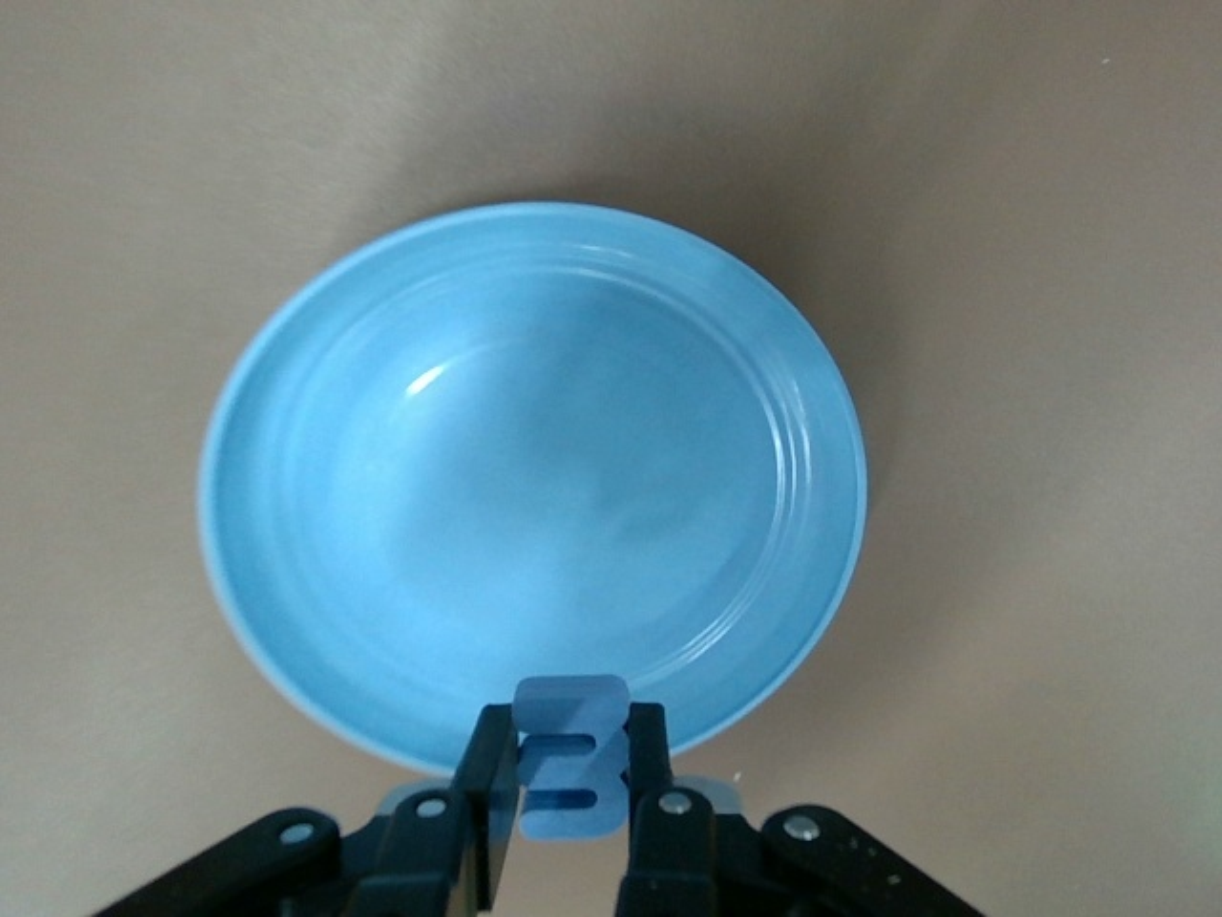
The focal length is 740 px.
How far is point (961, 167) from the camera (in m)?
0.218
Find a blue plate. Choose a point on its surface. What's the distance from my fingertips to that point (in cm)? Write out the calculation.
Where the fingertips would meet: pixel (570, 746), depth ≈ 16.4 cm
Blue plate: pixel (541, 438), depth ≈ 23.1 cm
Forward = object depth − fingertip depth = 23.1 − 16.4 = 6.7 cm
Right of the fingertips ≈ -1.3 cm
Down from the fingertips ≈ -7.1 cm
Total distance = √(forward² + right² + down²) = √(6.7² + (-1.3)² + (-7.1)²) = 9.8 cm
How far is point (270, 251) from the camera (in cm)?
20.7
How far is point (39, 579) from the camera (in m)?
0.239
